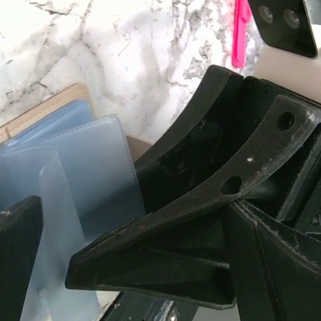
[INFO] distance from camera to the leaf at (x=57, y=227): 6.4 inches
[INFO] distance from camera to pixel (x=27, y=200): 5.2 inches
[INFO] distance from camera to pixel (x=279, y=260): 3.4 inches
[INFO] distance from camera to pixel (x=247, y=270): 4.4 inches
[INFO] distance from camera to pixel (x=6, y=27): 6.0 inches
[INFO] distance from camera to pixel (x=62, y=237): 6.5 inches
